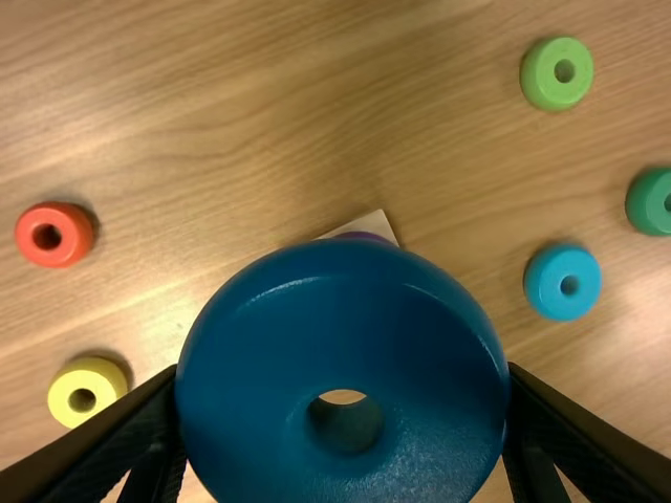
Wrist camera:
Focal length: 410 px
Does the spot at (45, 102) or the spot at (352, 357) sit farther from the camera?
The spot at (45, 102)
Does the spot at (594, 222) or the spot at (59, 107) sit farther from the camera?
The spot at (594, 222)
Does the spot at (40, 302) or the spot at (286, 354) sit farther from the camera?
The spot at (40, 302)
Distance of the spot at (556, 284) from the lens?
32.3 centimeters
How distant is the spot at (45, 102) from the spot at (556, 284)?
38.8 centimeters
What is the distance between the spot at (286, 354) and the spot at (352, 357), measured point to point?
1.1 centimeters
